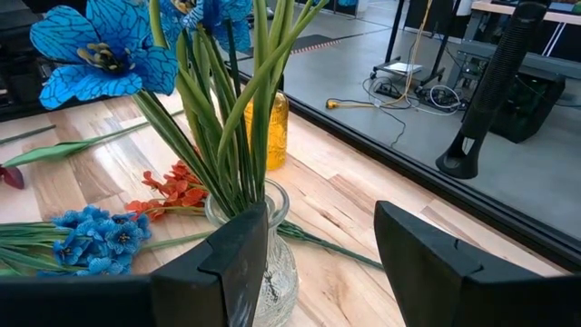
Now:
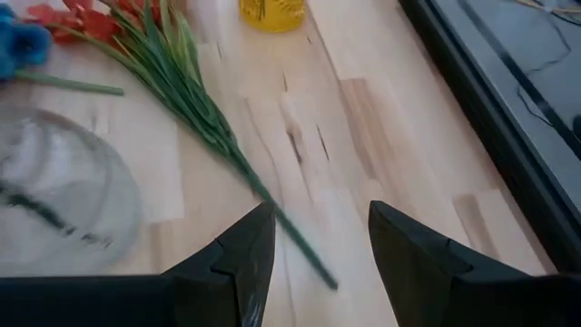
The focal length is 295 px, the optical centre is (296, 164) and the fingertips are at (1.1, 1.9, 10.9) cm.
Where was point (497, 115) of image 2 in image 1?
[409, 164]
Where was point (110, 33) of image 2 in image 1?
[200, 198]
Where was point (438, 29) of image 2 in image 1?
[352, 135]
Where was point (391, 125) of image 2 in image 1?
[368, 190]
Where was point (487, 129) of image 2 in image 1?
[410, 173]
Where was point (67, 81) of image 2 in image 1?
[174, 239]
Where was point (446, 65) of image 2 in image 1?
[370, 152]
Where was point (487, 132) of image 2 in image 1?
[411, 174]
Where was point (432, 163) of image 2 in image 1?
[399, 200]
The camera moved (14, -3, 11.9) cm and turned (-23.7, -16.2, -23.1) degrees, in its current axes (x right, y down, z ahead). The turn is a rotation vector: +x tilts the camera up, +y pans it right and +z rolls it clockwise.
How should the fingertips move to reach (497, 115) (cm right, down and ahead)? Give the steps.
Same point in image 1: (409, 164)
Lens distortion: small
Corrected for the turn = (409, 164) rotated by (23.7, 16.2, 23.1) degrees = (545, 104)
Disparity in x = 545 − 497 = 48 px
Pixels from centre = 545 − 296 = 249 px
Depth = (focal length × move right − pixels from centre × move ahead) ÷ disparity = (295 × 14 − 249 × 11.9) ÷ 48 = (4130 − 2963.1) ÷ 48 = 1166.9 ÷ 48 = 24.3 cm
Right of the camera ≈ 16.7 cm
Down from the camera ≈ -4.0 cm
From the fingertips = (right, down, depth) − fingertips = (16.7, -4.0, 24.3) − (1.1, 1.9, 10.9) = (15.6, -5.9, 13.4) cm
Between the fingers? no
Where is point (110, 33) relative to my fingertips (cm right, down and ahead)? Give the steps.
Same point in image 1: (200, 198)
Lens distortion: small
Corrected for the turn = (200, 198) rotated by (23.7, 16.2, 23.1) degrees = (302, 52)
Disparity in x = 302 − 110 = 192 px
Pixels from centre = 302 − 296 = 6 px
Depth = (focal length × move right − pixels from centre × move ahead) ÷ disparity = (295 × 14 − 6 × 11.9) ÷ 192 = (4130 − 71.4) ÷ 192 = 4058.6 ÷ 192 = 21.1 cm
Right of the camera ≈ -13.5 cm
Down from the camera ≈ -9.5 cm
From the fingertips = (right, down, depth) − fingertips = (-13.5, -9.5, 21.1) − (1.1, 1.9, 10.9) = (-14.6, -11.4, 10.2) cm
Between the fingers? no
